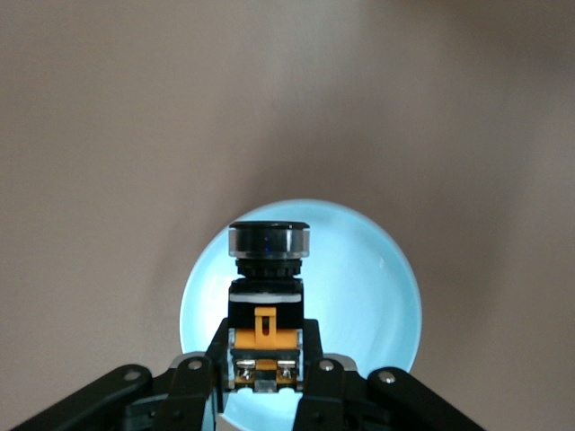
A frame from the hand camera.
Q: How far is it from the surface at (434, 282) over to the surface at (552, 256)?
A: Approximately 11 cm.
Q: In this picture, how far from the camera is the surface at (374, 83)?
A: Approximately 29 cm.
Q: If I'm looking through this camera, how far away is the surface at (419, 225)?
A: Approximately 29 cm.
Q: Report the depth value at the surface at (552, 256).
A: Approximately 30 cm.
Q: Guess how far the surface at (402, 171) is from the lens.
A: Approximately 29 cm.
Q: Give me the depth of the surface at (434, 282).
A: Approximately 29 cm.
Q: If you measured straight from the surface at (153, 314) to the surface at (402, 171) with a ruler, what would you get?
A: Approximately 23 cm.
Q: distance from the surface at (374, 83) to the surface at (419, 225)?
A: Approximately 12 cm.
